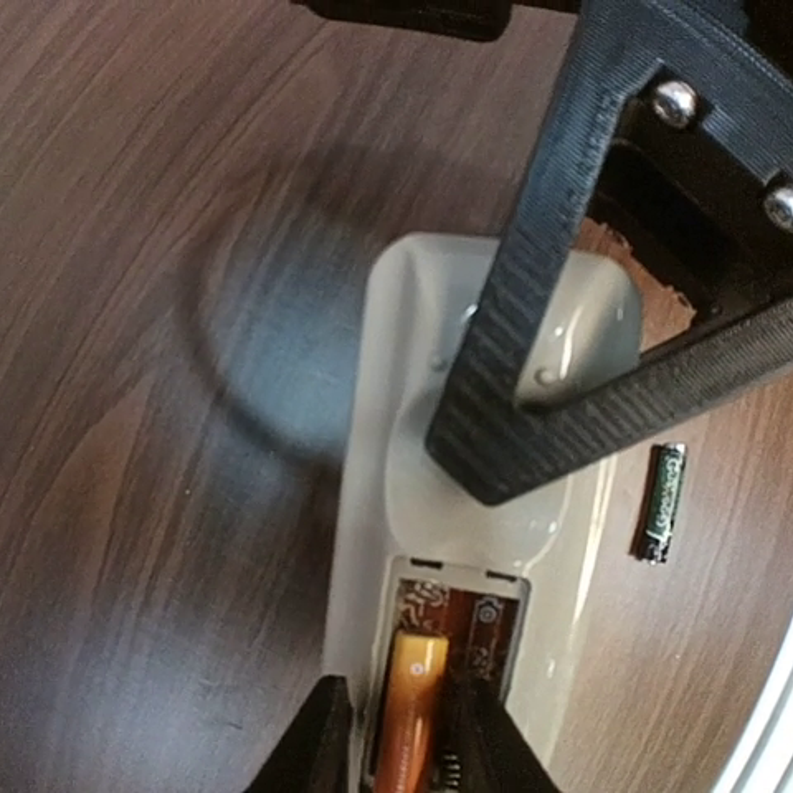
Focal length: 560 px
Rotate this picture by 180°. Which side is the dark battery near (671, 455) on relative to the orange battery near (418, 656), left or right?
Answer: left
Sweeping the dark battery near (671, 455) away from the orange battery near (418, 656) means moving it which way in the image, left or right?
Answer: right
